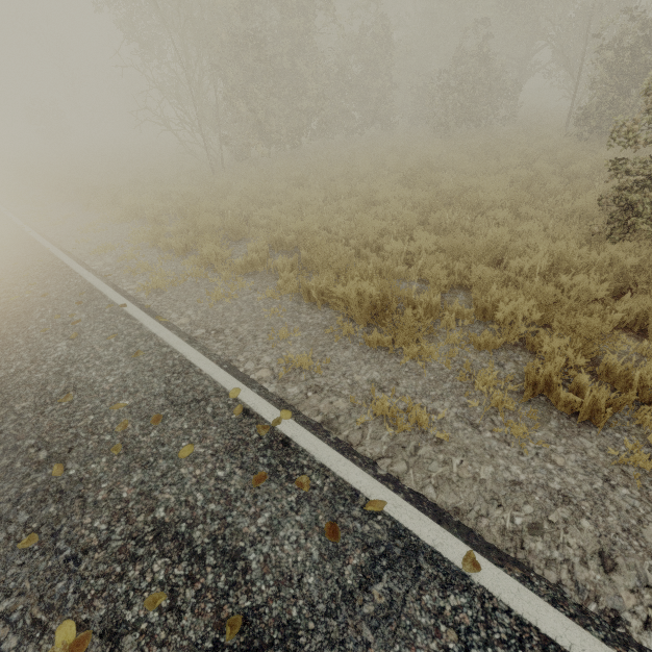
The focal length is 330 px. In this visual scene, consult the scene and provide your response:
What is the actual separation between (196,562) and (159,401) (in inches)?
70.3

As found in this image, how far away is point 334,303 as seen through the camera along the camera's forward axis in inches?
194

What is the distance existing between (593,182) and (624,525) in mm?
9948

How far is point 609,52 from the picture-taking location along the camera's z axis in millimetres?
11270

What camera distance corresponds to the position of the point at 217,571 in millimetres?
2186

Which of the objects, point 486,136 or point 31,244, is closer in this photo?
point 31,244

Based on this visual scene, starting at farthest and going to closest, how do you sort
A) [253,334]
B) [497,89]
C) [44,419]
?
[497,89] > [253,334] > [44,419]

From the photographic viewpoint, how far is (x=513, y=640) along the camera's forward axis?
1830 millimetres

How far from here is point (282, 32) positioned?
14560 millimetres

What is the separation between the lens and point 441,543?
2262mm

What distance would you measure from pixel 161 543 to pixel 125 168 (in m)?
19.9

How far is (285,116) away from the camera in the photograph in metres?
16.2

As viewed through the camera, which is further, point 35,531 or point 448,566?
point 35,531

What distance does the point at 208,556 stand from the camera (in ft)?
7.42

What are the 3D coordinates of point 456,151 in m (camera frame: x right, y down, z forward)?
(5.44, -7.25, 13.95)

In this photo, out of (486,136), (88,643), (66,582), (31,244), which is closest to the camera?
(88,643)

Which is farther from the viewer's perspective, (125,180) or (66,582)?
(125,180)

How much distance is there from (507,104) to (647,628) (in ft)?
76.6

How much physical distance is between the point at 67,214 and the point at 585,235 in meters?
14.7

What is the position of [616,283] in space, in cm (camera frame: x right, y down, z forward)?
(431, -62, 496)

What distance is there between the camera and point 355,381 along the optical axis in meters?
3.82
